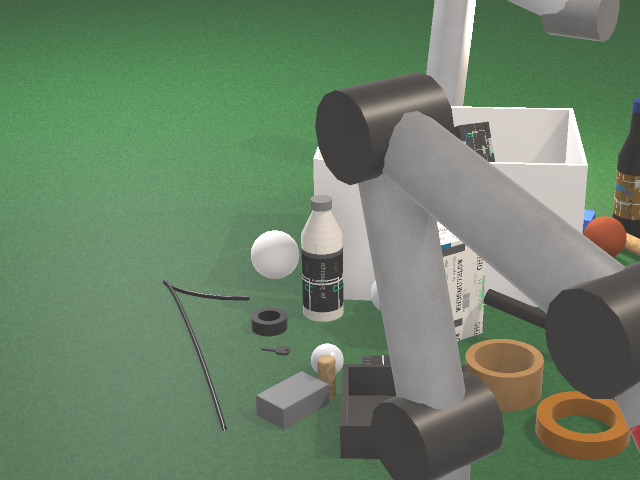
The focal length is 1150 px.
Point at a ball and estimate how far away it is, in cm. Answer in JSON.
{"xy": [275, 254], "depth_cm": 172.3}
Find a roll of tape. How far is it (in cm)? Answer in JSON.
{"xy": [269, 321], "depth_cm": 160.1}
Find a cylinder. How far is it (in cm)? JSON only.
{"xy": [327, 373], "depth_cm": 142.7}
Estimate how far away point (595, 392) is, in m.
0.853
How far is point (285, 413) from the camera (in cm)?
137.8
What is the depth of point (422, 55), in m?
2.961
